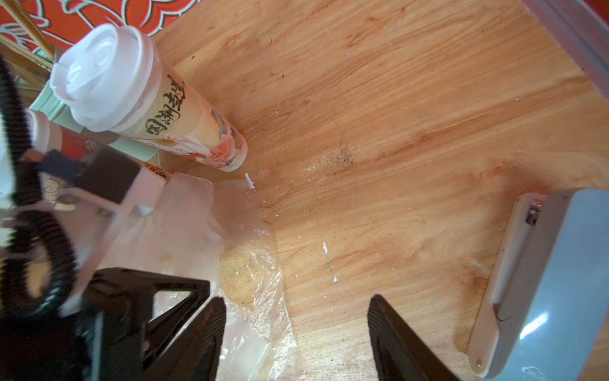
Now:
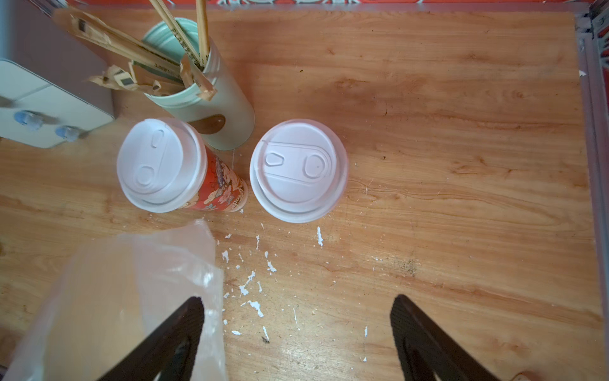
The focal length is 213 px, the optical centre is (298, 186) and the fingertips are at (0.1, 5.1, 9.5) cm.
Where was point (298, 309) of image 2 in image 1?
[251, 264]
